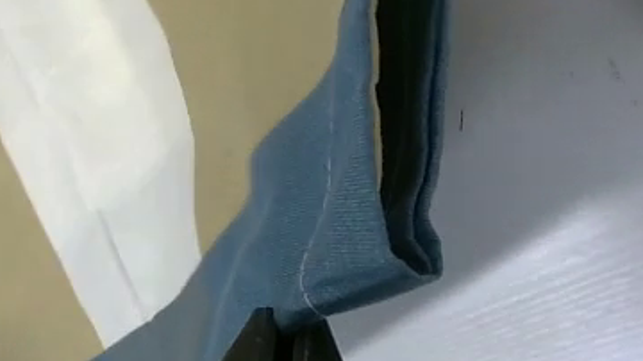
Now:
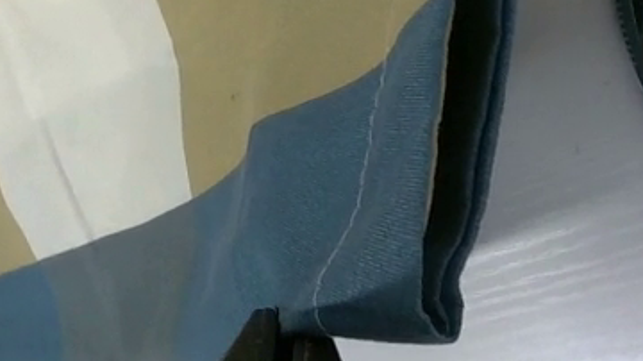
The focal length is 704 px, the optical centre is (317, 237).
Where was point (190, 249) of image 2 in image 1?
out of view
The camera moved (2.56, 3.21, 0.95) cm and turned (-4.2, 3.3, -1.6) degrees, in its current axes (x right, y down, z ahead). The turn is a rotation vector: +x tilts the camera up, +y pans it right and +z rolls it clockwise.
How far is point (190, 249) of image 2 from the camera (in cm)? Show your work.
Same point in image 1: out of view, so can't triangulate
Depth: about 27.6 cm
